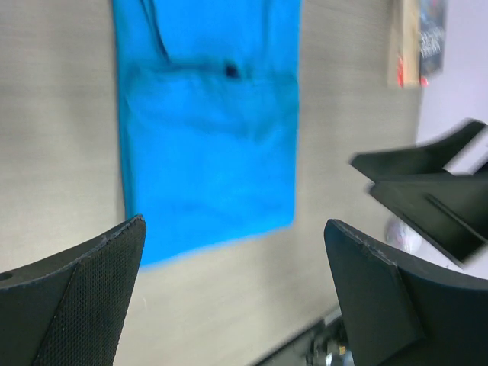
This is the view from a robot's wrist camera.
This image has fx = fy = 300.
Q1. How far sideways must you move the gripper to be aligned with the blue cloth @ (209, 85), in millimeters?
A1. left 30 mm

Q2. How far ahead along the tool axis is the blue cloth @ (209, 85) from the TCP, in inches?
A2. roughly 7.2 in

